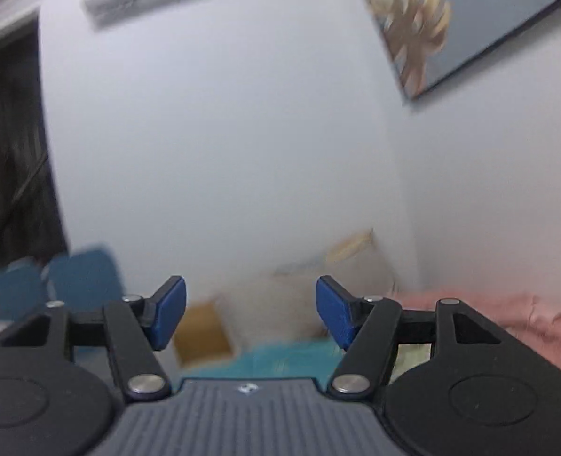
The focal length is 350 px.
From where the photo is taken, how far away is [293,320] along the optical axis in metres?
1.246

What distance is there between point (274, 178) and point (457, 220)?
757 millimetres

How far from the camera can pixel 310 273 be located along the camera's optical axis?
1.347 metres

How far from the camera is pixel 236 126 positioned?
1.444 meters

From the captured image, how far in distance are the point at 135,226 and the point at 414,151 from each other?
1.208 metres

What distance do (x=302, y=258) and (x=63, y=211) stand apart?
1132 mm

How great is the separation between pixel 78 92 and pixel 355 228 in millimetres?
1437

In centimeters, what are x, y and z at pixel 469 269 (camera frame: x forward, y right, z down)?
(109.1, 66.0, 15.4)

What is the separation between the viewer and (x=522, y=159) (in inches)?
27.71

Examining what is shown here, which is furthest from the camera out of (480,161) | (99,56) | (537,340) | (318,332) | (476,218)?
(99,56)

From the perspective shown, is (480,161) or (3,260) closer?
(480,161)

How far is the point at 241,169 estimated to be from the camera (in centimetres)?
145.7

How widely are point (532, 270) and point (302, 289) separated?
2.654 ft

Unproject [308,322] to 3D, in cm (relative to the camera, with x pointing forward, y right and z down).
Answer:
(124.7, 10.6, 34.3)

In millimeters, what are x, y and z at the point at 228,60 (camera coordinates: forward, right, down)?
(1422, -222, -740)

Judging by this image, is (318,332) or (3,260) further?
(3,260)

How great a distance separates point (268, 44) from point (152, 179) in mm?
803

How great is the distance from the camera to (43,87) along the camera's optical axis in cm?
135.9

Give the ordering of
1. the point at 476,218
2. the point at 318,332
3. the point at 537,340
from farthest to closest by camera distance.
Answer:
the point at 318,332 > the point at 476,218 > the point at 537,340

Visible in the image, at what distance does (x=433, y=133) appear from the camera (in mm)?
1098

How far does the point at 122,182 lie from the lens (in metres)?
1.429

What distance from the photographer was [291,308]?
126.3cm

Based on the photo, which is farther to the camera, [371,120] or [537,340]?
[371,120]
